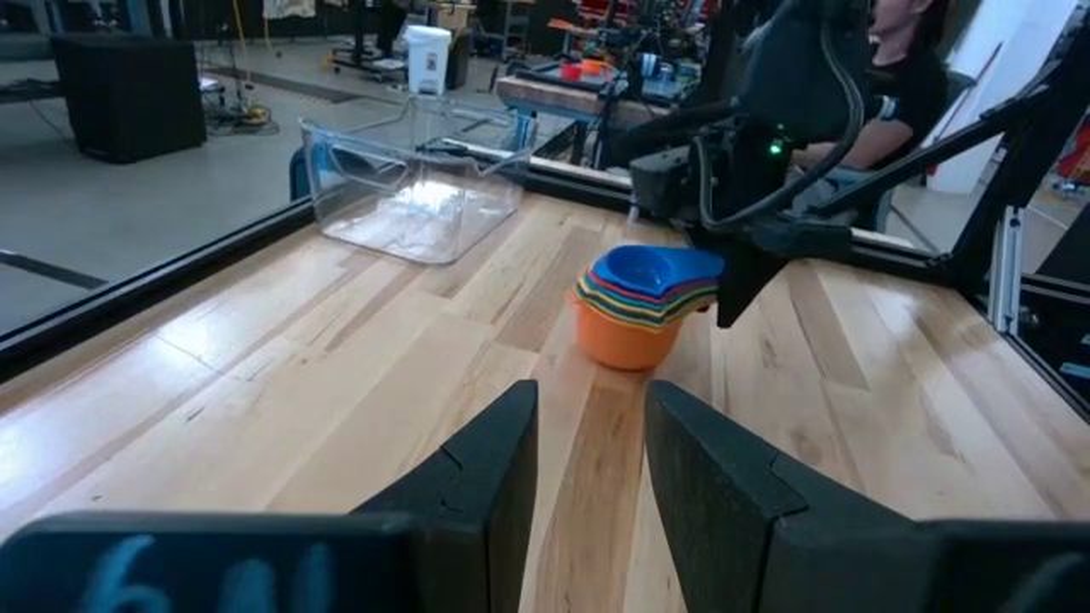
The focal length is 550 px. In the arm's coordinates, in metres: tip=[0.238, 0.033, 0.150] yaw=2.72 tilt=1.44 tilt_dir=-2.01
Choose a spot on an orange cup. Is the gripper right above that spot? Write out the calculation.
Orange cup: at (625, 348)
Spot straight below the gripper: below the image
Gap right in the image ≈ 0.064 m
Gap up in the image ≈ 0.256 m
Image right, in the arm's axes = (cos(yaw), sin(yaw)) = (cos(2.72), sin(2.72)) = (-0.912, 0.409)
Image up, in the arm's axes = (-sin(yaw), cos(yaw)) = (-0.409, -0.912)
Move = gap right · image right + gap up · image up = 0.064 · (-0.912, 0.409) + 0.256 · (-0.409, -0.912) = (-0.163, -0.207) m
Target = tip + move = (0.238, 0.033) + (-0.163, -0.207) = (0.075, -0.174) m
Length of the move = √((-0.163)² + (-0.207)²) = 0.263 m
Lined up (within 0.02 m)? 0.263 ≥ 0.02, so no
